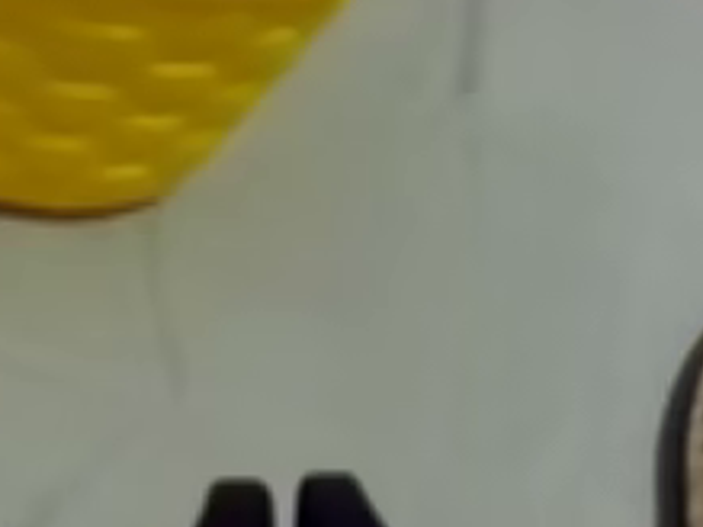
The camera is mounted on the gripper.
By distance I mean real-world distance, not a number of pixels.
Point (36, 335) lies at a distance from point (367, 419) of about 103 millimetres.
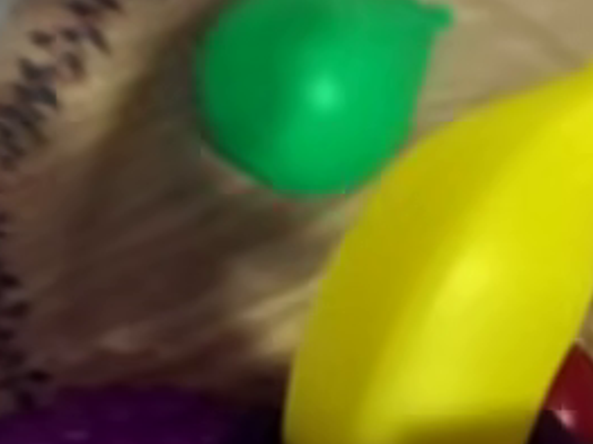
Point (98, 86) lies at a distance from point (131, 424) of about 115 millimetres.
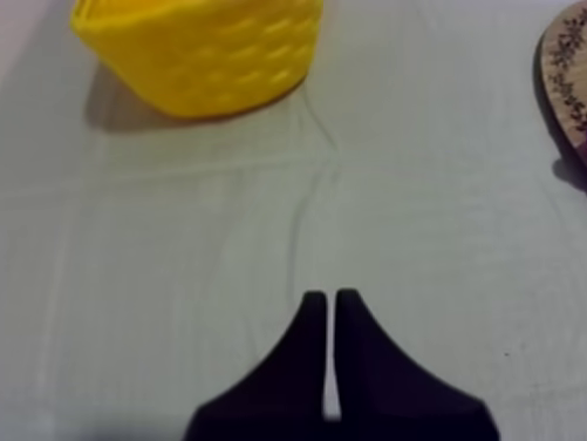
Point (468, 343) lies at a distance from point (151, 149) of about 273 millimetres.
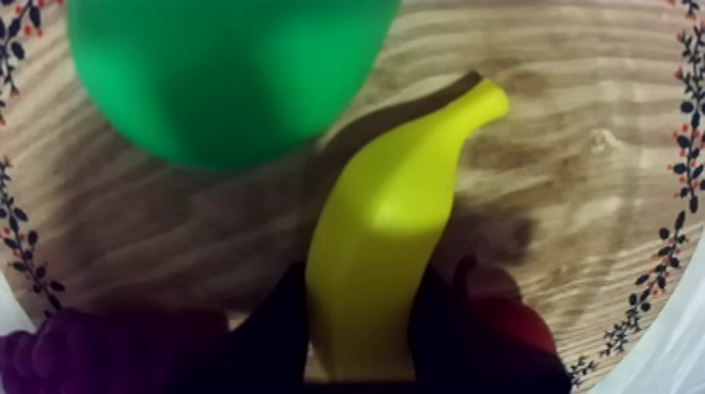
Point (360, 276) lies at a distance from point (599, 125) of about 100 millimetres.
